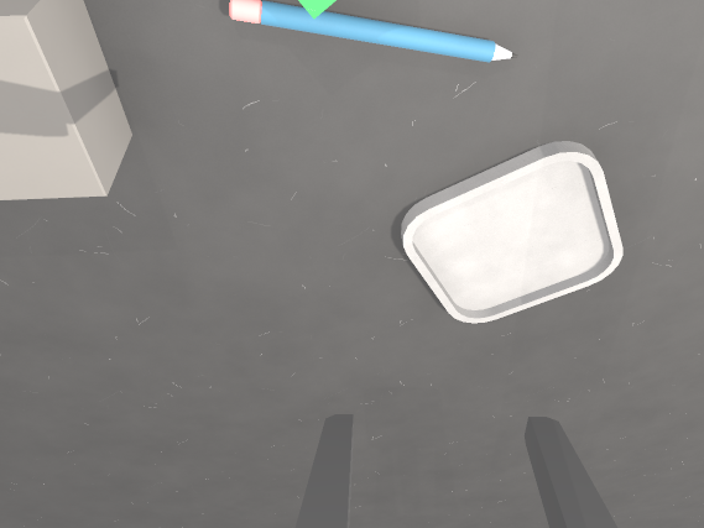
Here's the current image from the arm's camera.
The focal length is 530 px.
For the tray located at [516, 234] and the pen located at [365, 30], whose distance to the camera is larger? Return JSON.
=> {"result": "tray"}
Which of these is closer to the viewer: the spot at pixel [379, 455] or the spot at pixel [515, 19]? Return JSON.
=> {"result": "spot at pixel [515, 19]"}
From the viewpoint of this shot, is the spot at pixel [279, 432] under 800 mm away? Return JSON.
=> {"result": true}
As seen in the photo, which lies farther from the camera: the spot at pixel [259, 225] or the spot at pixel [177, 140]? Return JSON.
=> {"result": "spot at pixel [259, 225]"}
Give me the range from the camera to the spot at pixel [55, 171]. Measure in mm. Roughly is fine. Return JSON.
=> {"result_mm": 225}
